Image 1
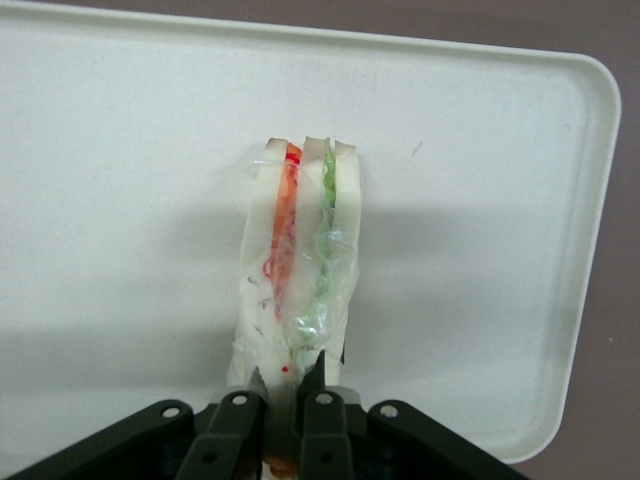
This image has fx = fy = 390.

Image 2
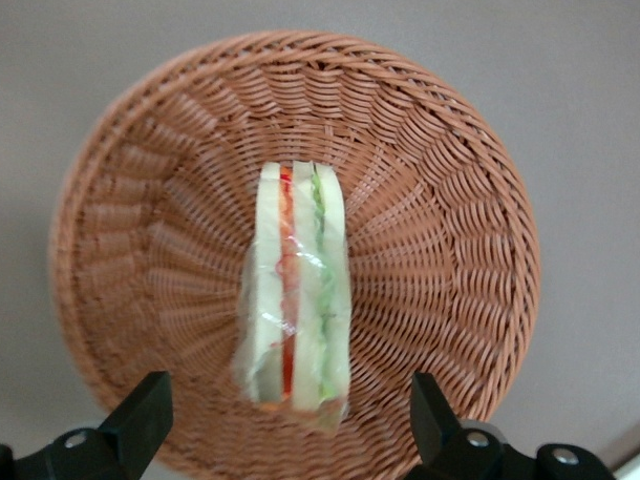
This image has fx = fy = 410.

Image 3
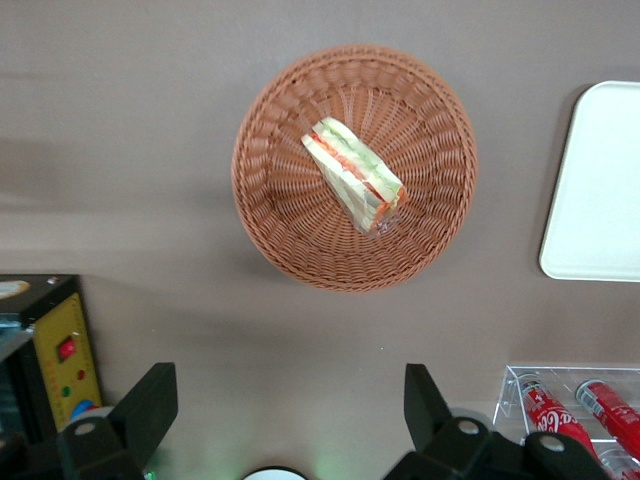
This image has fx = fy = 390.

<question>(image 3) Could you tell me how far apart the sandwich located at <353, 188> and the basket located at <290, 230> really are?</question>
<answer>around 14.4cm</answer>
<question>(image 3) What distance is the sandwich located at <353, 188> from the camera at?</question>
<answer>around 41.0cm</answer>
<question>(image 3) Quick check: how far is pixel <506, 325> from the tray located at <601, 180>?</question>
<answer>around 24.2cm</answer>
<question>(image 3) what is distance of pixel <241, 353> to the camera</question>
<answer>around 60.1cm</answer>
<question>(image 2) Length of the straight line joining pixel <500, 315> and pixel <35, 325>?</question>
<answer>around 34.4cm</answer>
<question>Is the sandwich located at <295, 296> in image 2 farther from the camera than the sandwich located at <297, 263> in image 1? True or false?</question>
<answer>true</answer>
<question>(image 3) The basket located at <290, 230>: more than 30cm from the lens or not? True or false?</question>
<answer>true</answer>
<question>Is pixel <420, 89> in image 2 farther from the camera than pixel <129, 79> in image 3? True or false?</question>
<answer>false</answer>
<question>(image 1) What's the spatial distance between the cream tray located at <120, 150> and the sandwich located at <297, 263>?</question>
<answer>around 12.6cm</answer>
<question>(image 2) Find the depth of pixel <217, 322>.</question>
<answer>around 29.2cm</answer>
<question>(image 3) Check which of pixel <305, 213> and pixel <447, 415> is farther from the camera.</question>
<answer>pixel <305, 213></answer>
